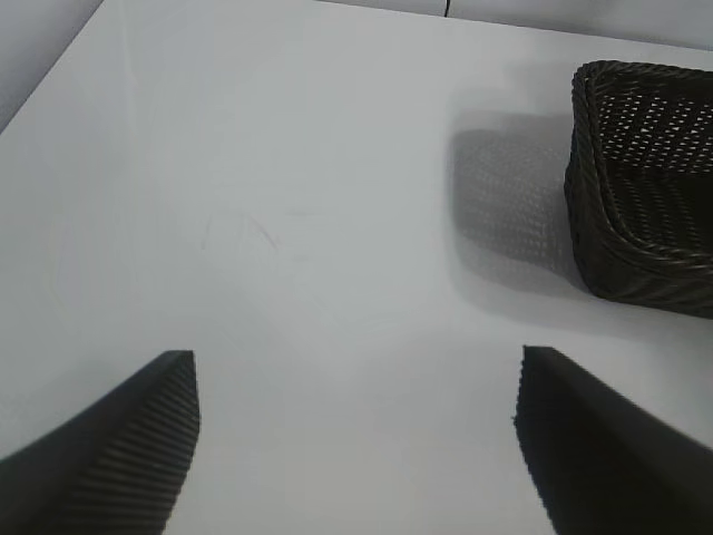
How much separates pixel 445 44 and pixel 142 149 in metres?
0.33

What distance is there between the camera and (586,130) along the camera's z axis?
0.41 metres

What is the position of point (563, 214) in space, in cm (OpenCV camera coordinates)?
(16.7, -3.2, 48.2)

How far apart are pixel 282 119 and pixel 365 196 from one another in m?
0.11

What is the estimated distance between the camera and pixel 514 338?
15.89 inches

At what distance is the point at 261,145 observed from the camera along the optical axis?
49.6 centimetres

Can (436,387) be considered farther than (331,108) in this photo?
No

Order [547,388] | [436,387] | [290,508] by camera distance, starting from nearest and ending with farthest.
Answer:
[547,388] < [290,508] < [436,387]

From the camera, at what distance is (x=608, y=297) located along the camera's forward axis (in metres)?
0.42

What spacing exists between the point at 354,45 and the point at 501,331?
347 millimetres

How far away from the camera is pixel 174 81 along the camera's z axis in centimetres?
53.3

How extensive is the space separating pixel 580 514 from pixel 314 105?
18.85 inches

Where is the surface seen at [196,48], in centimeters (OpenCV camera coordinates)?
(-16.3, -20.0, 56.6)

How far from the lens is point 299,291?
410 mm

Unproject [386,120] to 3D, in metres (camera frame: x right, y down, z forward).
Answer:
(0.021, -0.122, 0.531)

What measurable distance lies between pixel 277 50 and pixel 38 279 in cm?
31.7

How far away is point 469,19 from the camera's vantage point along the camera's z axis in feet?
2.25

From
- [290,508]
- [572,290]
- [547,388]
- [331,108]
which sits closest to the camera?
[547,388]

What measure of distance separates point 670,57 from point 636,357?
0.40 meters

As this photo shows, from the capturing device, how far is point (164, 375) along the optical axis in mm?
103

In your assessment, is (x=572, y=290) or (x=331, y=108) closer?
(x=572, y=290)

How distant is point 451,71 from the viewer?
1.920ft

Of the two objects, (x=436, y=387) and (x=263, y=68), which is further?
(x=263, y=68)
